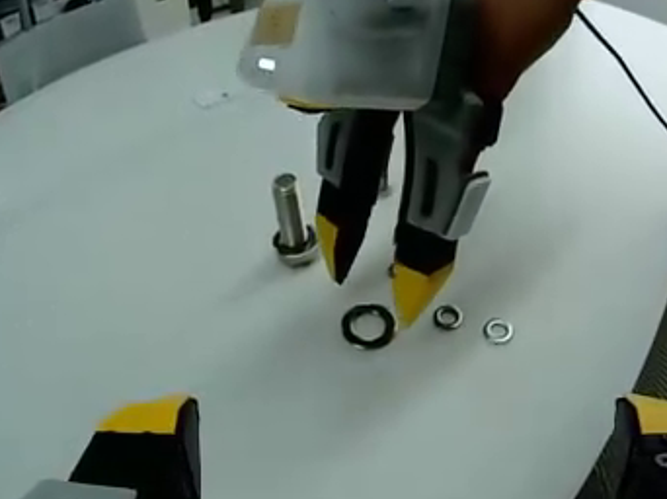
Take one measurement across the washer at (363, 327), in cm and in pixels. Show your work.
Actual size ~ 3.4 cm
Edges: (342, 327), (394, 327)
Size in pixels = 394 - 342 = 52 px
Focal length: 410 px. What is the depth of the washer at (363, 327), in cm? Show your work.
Depth = focal length * actual size / size in pixels = 410 * 3.4 / 52 = 26.8 cm
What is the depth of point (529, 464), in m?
0.191
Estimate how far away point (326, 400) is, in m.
0.220
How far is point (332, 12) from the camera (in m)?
0.110
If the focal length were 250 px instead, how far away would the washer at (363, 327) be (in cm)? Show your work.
Depth = focal length * actual size / size in pixels = 250 * 3.4 / 52 = 16.3 cm
